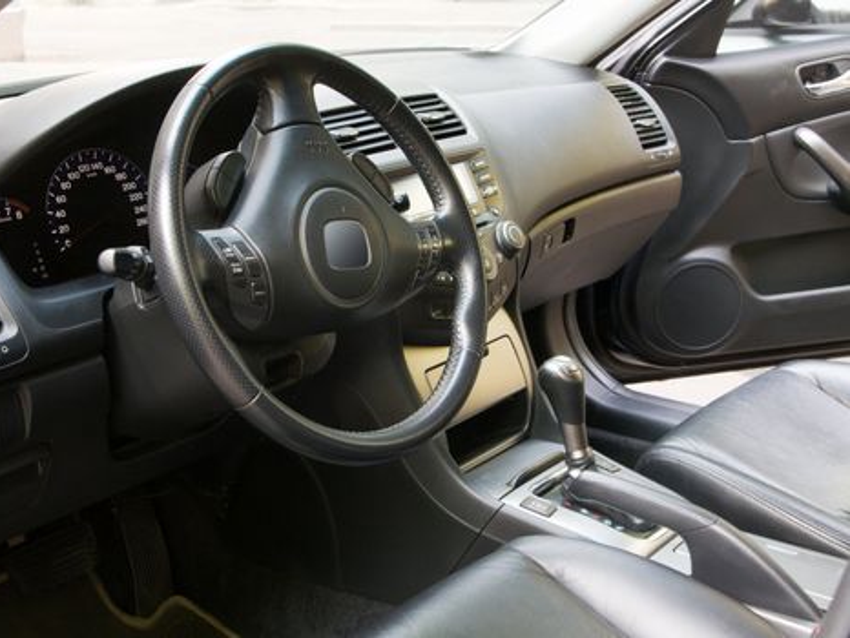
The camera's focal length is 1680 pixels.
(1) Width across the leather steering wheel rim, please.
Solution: ~0.4 meters
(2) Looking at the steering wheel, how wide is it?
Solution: ~0.4 meters
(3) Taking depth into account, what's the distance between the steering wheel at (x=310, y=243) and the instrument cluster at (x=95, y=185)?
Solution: ~0.3 meters
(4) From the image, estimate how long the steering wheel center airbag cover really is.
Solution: ~0.1 meters
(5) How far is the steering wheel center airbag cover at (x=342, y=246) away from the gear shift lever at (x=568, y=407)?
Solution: ~0.4 meters
